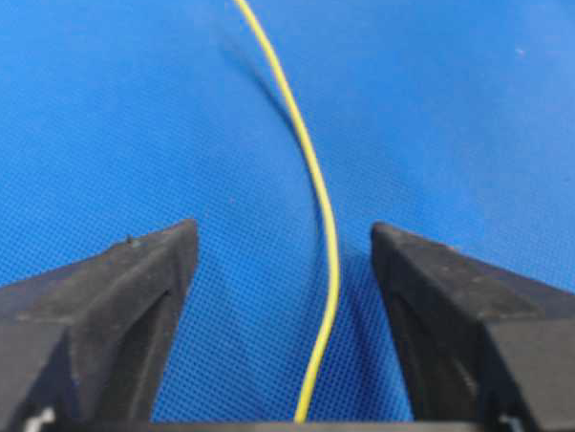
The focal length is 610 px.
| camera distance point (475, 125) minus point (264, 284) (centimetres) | 3.7 |
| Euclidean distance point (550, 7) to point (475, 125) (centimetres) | 7.1 |
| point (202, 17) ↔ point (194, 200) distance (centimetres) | 6.7 |
